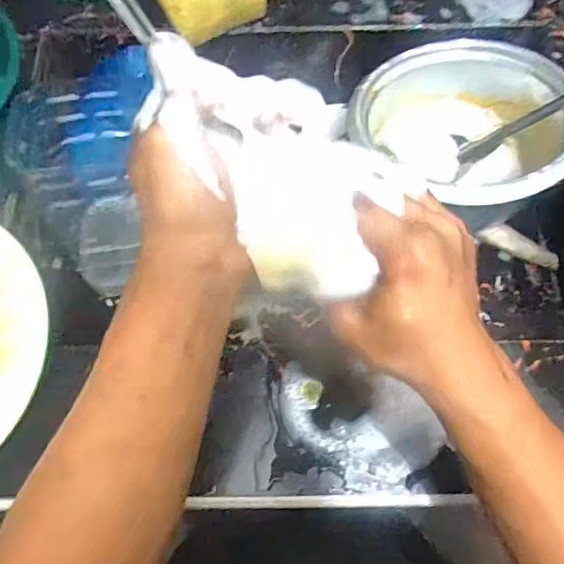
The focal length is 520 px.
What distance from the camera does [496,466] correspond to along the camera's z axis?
0.268m

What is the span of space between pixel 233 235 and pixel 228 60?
1.299 ft

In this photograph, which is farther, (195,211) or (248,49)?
(248,49)

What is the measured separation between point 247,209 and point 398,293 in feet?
0.274

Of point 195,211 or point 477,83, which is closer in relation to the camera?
point 195,211

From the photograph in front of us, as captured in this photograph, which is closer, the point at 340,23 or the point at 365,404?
the point at 365,404

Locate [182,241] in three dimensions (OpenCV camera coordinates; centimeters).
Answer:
(-4.5, -1.8, 23.5)

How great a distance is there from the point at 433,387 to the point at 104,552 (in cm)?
18.4

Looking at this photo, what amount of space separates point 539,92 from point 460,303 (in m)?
0.388

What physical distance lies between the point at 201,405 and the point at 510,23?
0.519m

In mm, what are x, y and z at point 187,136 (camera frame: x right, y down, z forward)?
(-42, -65, 230)

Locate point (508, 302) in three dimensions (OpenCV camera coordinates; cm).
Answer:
(23.0, 2.1, 52.3)

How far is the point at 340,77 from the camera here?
24.00 inches

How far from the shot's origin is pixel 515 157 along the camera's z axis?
57.3 cm

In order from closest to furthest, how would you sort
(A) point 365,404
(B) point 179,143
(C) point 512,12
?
1. (B) point 179,143
2. (A) point 365,404
3. (C) point 512,12

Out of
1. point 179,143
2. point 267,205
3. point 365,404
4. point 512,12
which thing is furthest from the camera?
point 512,12

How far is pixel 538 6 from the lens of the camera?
560 mm

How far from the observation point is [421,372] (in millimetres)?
250

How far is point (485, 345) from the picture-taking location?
264 mm

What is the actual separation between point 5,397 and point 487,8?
601 millimetres

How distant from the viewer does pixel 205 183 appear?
22.9cm

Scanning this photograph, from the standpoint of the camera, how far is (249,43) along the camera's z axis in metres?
0.570

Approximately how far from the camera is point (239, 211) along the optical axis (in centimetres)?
25.6
